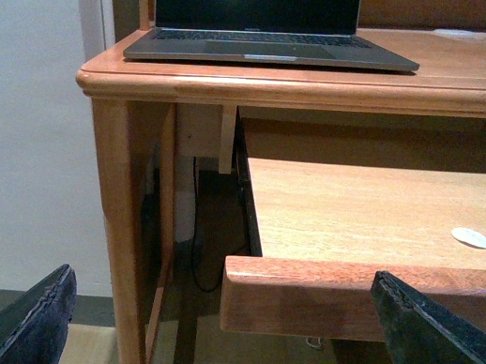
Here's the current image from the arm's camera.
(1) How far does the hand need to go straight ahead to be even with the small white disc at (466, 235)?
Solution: Along the tool axis, the small white disc at (466, 235) sits beyond the tool tip by 15.3 cm.
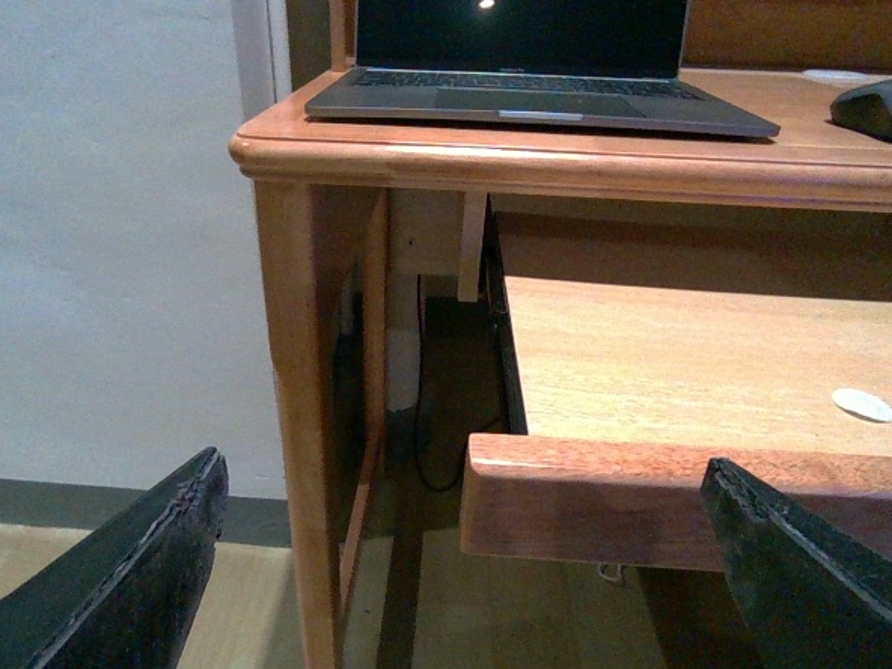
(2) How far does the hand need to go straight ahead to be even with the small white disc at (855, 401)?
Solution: Along the tool axis, the small white disc at (855, 401) sits beyond the tool tip by 15.3 cm.
